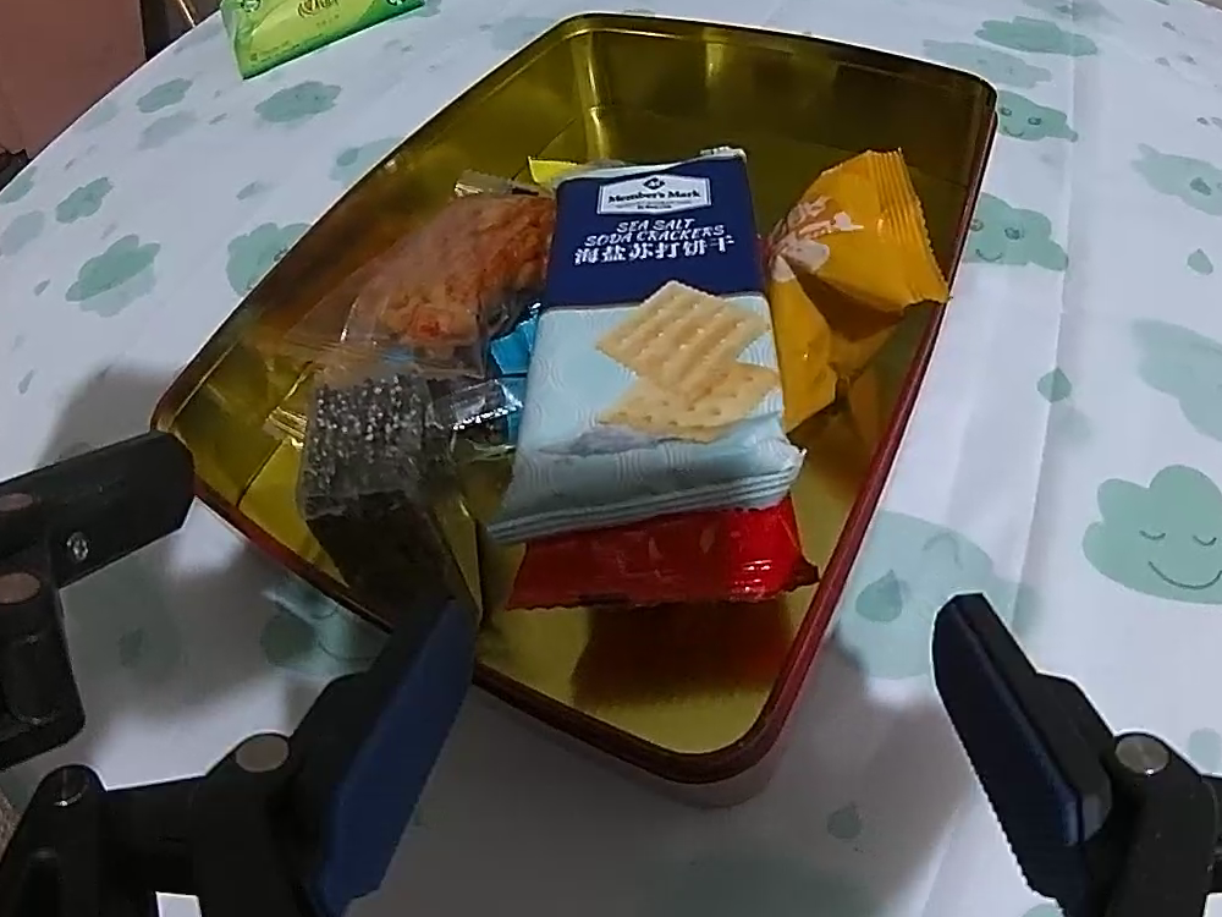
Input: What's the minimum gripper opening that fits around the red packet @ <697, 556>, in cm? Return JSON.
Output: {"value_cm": 1.7}
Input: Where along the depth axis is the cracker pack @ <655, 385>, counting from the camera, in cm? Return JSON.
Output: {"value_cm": 15.0}
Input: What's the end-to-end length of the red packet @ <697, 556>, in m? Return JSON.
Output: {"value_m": 0.059}
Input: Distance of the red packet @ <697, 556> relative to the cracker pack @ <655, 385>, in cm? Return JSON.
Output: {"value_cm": 3.5}
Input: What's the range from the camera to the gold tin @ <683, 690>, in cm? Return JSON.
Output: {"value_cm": 16.4}
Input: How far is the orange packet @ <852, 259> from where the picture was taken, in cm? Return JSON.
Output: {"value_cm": 17.5}
